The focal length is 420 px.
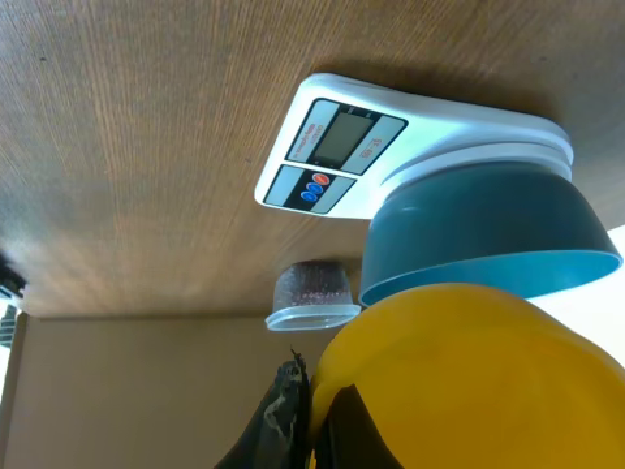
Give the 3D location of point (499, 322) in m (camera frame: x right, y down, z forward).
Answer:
(0.038, 0.018, 0.085)

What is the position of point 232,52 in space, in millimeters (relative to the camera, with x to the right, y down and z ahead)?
(-39, -89, 209)

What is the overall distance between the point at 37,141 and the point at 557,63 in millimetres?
315

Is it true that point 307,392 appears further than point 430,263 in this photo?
No

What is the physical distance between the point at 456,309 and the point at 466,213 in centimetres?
16.3

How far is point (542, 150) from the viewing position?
10.27 inches

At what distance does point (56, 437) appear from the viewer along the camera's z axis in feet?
2.733

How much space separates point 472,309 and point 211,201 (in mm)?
316

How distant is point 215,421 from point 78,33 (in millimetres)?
861

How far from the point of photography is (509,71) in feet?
0.764

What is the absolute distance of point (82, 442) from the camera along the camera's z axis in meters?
0.838

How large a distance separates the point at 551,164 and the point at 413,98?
106 millimetres

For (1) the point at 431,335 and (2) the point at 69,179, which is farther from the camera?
(2) the point at 69,179

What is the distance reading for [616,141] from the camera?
0.317 metres

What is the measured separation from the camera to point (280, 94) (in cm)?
24.1

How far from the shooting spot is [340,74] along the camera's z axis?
22.8 cm

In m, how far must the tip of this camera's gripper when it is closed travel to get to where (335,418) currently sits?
0.027

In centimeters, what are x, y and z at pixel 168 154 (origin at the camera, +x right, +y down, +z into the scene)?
(-10.0, -5.6, 29.5)

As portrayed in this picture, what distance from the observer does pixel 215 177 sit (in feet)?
1.086

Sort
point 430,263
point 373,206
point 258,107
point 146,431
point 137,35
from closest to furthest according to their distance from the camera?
point 137,35
point 430,263
point 258,107
point 373,206
point 146,431

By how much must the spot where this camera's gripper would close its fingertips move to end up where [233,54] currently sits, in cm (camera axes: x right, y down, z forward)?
(-4.0, -12.3, 11.4)

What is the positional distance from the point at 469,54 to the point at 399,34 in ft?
0.141

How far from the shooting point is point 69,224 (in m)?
0.401

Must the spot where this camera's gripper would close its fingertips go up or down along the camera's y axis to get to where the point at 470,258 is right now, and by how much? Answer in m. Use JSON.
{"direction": "up", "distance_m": 0.021}

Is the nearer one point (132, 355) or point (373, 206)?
point (373, 206)

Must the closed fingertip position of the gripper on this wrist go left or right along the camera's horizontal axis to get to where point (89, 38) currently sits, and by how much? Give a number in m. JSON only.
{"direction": "left", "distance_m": 0.104}

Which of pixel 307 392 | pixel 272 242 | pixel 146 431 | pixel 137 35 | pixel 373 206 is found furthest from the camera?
pixel 146 431
